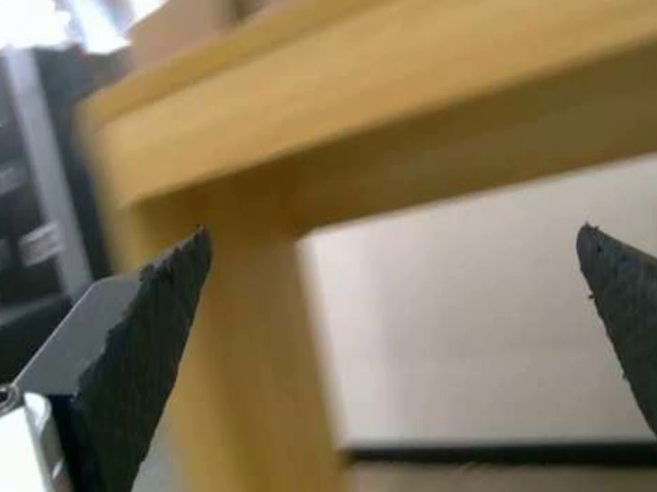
Prompt: how far away is the surface at 348,308 from the camera in this shot
Response: Approximately 1210 mm.

Prompt: how far away is the surface at 618,108 from the camera in this shot
Response: Approximately 618 mm.

Prompt: how far away is the surface at 417,269 from the camera in this shot
Response: Approximately 1100 mm.

Prompt: how far away is the surface at 213,433 from the camera in this shot
Response: Approximately 590 mm.

Prompt: how far away is the surface at 436,194 from the camera in this shot
Response: Approximately 769 mm.

Prompt: how far away is the surface at 473,37 from the camera in this shot
Response: Approximately 330 mm.

